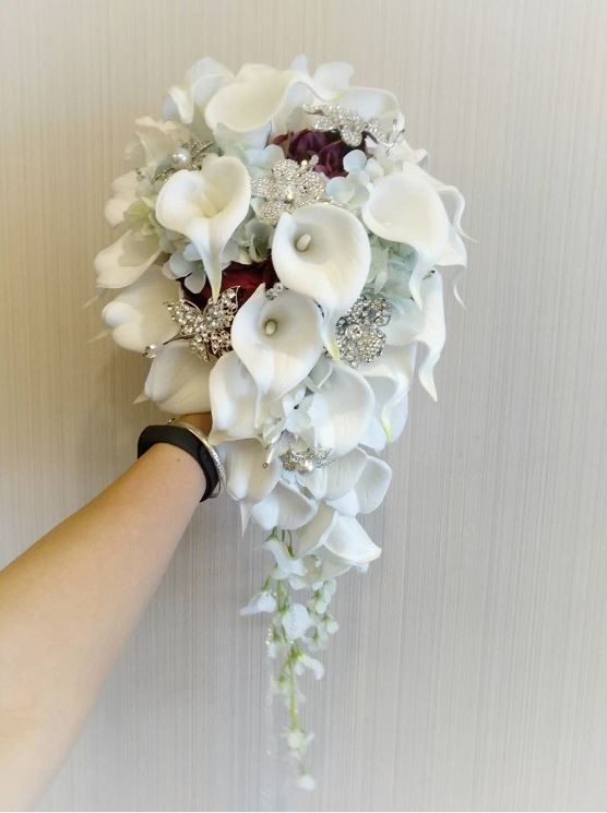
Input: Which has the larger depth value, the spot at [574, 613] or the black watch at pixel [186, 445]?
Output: spot at [574, 613]
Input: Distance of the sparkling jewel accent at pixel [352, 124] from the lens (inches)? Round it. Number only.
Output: 24
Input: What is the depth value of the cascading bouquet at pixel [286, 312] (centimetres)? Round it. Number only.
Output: 59
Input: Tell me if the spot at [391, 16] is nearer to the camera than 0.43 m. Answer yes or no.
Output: no
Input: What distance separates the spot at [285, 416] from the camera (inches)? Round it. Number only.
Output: 23
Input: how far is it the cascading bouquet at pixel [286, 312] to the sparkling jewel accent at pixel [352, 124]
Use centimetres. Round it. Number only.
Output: 14
